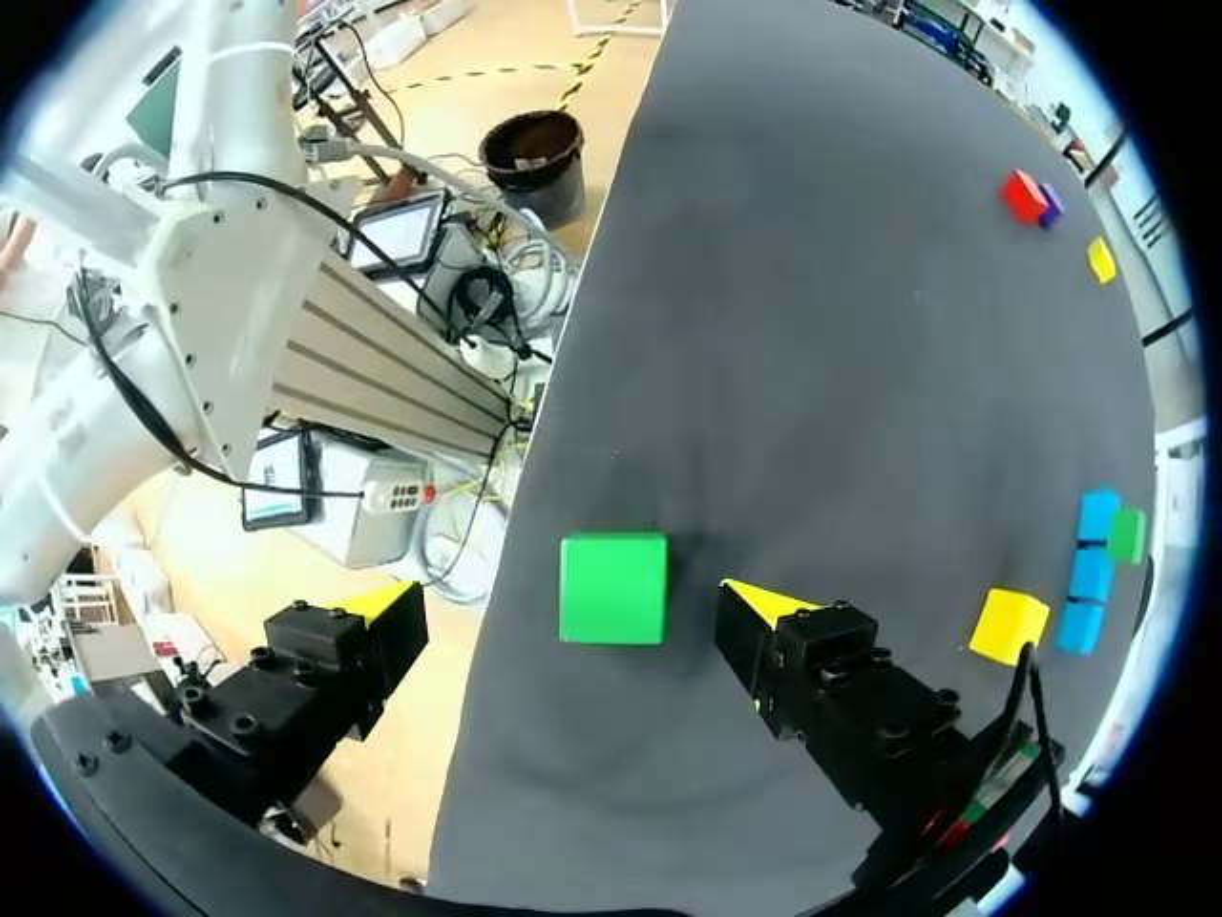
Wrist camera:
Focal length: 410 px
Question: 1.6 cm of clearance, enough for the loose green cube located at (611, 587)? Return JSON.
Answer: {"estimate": false}

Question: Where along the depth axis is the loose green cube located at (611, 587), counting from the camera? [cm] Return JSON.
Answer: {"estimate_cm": 10.3}

